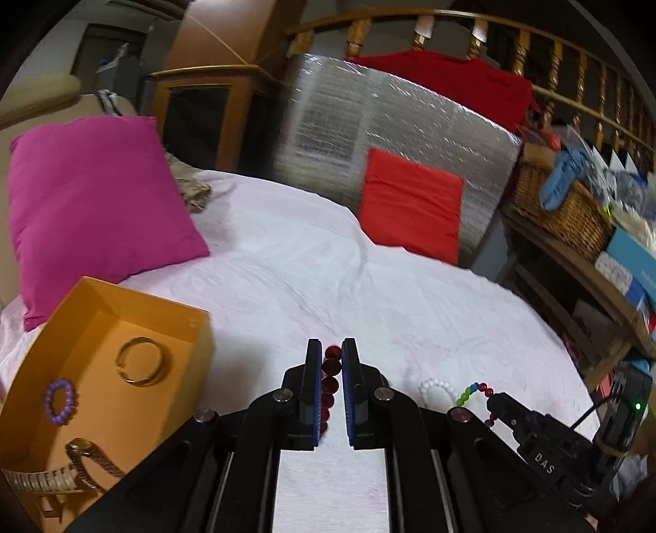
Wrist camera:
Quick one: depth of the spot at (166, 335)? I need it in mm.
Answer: 242 millimetres.
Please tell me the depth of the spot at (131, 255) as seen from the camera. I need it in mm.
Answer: Around 298 millimetres.
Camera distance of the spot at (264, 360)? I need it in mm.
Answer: Somewhere near 269 millimetres.
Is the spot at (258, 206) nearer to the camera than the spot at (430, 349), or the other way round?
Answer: Pretty sure it's the spot at (430, 349).
